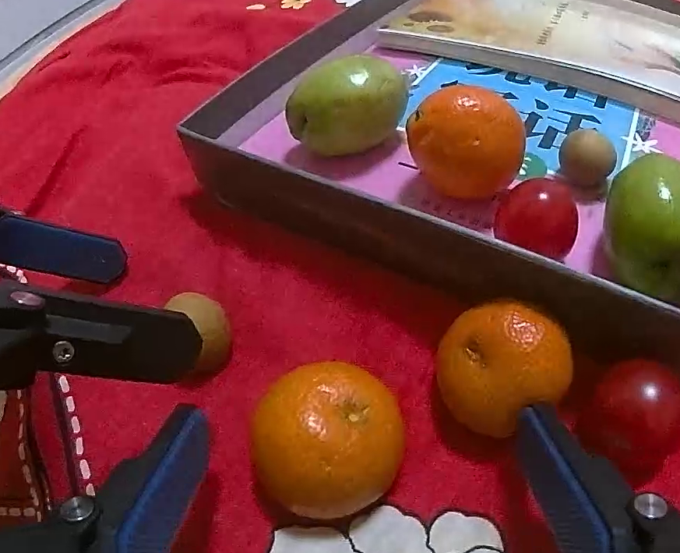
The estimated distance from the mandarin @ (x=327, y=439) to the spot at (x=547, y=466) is 50 millimetres.
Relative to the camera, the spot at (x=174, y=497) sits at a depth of 87 millimetres.
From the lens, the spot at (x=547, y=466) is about 86 millimetres away.
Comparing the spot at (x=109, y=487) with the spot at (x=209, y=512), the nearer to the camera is the spot at (x=109, y=487).
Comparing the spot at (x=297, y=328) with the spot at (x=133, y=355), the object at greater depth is the spot at (x=297, y=328).
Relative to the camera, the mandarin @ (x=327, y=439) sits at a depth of 108 millimetres.
